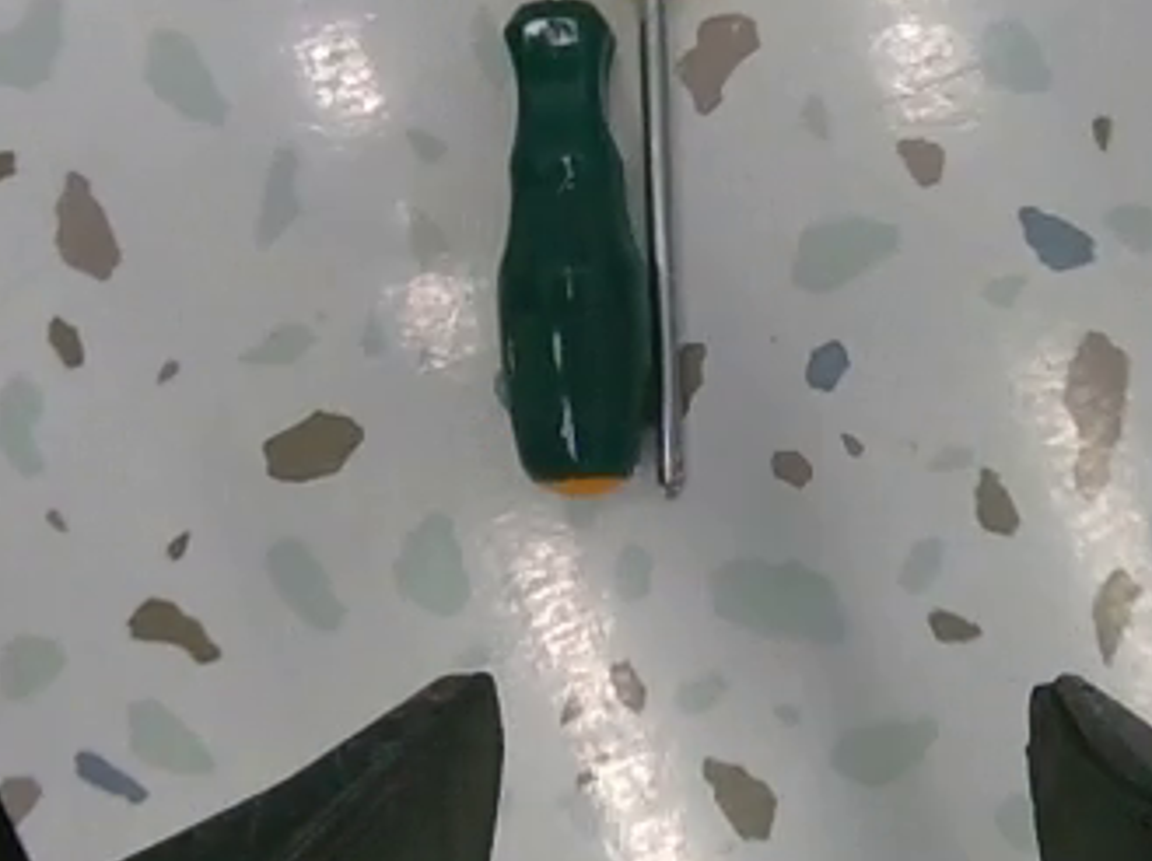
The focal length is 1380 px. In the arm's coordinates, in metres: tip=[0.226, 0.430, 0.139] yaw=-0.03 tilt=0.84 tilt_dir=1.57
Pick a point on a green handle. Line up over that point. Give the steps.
Green handle: pixel (576, 278)
Spot straight below the gripper: (781, 602)
Offset right in the image ≈ -0.036 m
Offset up in the image ≈ 0.060 m
Image right, in the arm's axes = (cos(yaw), sin(yaw)) = (cos(-0.03), sin(-0.03)) = (1.000, -0.030)
Image up, in the arm's axes = (-sin(yaw), cos(yaw)) = (0.030, 1.000)
Move = offset right × image right + offset up × image up = -0.036 × (1.000, -0.030) + 0.060 × (0.030, 1.000) = (-0.034, 0.061) m
Goal = tip + move = (0.226, 0.430) + (-0.034, 0.061) = (0.192, 0.491) m
Distance to move = √((-0.034)² + 0.061²) = 0.070 m
Lined up before moving (within 0.02 m)? 0.070 ≥ 0.02, so no
